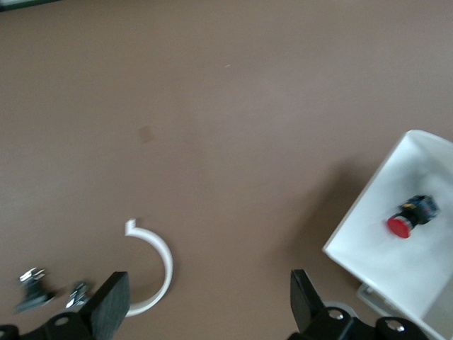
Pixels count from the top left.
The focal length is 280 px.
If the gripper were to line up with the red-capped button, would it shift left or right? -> right
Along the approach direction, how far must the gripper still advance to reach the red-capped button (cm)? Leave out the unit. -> 30.2
